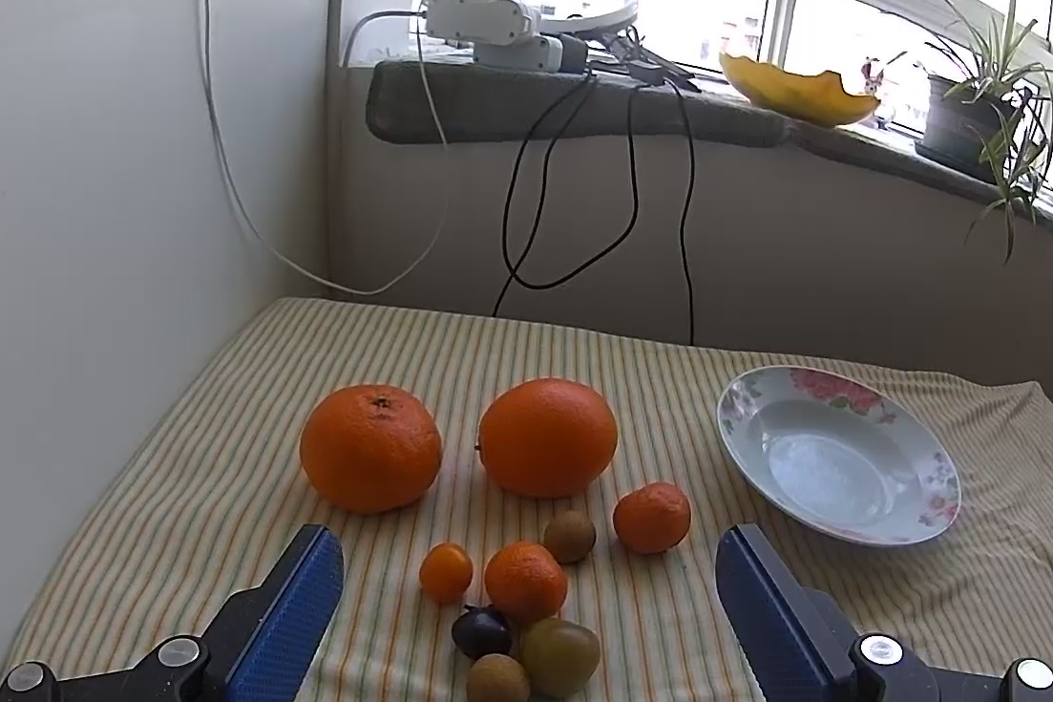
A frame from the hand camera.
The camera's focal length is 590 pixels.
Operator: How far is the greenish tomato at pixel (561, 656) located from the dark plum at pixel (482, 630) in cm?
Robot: 3.5
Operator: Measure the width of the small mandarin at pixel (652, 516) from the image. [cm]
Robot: 3.9
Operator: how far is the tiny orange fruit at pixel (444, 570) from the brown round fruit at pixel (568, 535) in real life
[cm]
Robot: 6.4
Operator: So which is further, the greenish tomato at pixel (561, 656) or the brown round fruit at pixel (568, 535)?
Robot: brown round fruit
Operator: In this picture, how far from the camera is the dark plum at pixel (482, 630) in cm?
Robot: 22.3
